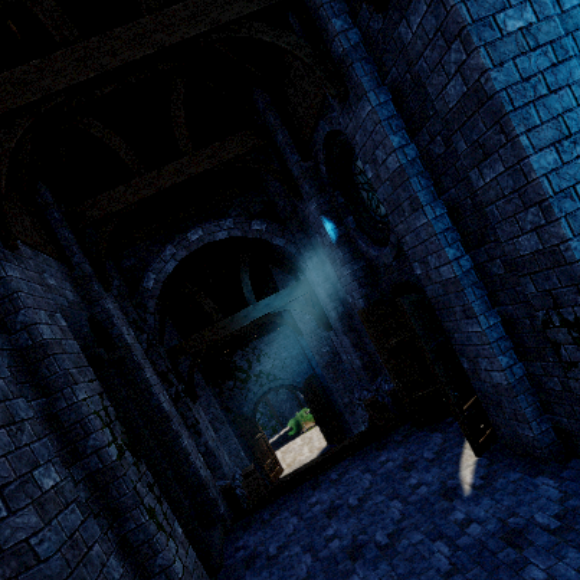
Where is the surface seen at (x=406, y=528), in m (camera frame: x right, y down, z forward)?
(1.53, 3.15, 5.62)

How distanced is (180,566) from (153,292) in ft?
26.0

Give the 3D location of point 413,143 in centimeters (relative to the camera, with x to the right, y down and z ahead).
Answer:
(150, -171, 571)

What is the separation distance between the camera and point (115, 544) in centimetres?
447

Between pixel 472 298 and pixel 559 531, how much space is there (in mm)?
2686

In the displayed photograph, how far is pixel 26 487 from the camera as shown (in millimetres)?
3111

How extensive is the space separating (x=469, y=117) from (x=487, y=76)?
1.33ft

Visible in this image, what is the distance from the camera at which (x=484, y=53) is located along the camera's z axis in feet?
12.5

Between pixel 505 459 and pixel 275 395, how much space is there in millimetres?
40515

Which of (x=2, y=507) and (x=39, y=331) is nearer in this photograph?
(x=2, y=507)

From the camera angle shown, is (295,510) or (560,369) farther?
(295,510)

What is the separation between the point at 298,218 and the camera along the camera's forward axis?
12275 mm

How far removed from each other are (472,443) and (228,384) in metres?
15.7

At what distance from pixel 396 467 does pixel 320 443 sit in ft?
49.9

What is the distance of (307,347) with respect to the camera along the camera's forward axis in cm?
2121

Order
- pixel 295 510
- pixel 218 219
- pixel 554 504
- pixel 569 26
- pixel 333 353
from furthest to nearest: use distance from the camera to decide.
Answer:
1. pixel 333 353
2. pixel 218 219
3. pixel 295 510
4. pixel 554 504
5. pixel 569 26

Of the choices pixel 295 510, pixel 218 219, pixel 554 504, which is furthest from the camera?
pixel 218 219

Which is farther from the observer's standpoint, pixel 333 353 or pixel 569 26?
pixel 333 353

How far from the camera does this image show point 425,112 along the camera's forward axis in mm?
5252

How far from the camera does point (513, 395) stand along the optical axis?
5486 mm

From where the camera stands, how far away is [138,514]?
4790 mm

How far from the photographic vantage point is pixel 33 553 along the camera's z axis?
295 cm

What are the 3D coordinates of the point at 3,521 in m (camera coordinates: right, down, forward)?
(-1.88, 1.54, 2.95)
